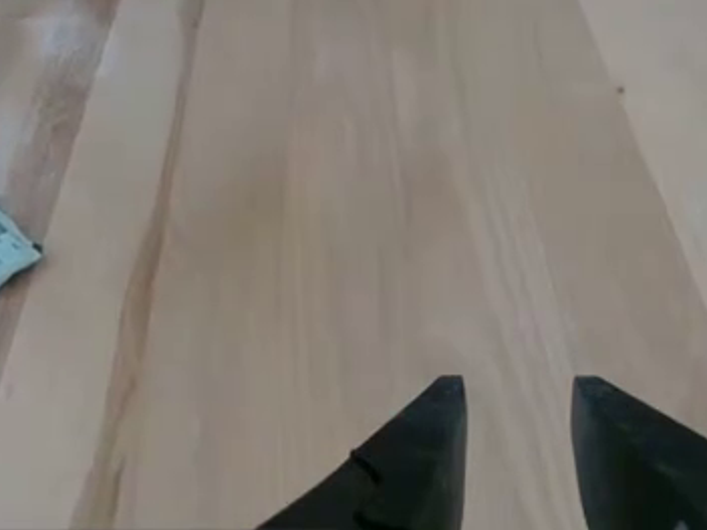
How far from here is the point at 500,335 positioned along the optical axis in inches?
8.19

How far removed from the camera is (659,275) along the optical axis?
210mm

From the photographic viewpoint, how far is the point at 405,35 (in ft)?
1.022

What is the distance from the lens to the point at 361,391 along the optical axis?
8.13 inches

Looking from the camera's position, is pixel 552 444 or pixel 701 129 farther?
pixel 701 129

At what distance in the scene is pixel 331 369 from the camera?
0.214 meters

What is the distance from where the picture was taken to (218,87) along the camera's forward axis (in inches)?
12.28

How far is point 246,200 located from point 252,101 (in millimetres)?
59

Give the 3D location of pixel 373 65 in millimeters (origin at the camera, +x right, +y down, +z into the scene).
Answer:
(10, -90, 302)

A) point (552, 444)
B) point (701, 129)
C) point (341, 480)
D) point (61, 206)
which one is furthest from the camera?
point (61, 206)

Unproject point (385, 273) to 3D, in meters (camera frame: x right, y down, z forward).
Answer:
(0.012, 0.003, 0.231)

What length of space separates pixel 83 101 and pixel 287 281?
0.496 feet

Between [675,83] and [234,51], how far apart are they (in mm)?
203

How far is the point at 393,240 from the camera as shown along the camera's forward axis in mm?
239

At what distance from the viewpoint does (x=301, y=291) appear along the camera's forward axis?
0.235 m

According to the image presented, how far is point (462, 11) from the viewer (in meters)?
0.316

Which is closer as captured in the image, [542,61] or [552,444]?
[552,444]

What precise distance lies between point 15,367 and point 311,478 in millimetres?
113

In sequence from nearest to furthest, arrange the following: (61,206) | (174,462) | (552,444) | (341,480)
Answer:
(341,480), (552,444), (174,462), (61,206)

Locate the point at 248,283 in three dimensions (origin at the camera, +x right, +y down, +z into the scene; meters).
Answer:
(-0.036, 0.007, 0.242)

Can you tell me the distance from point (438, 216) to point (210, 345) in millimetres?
92

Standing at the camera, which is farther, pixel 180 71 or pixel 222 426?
pixel 180 71

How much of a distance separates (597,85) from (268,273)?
157 mm
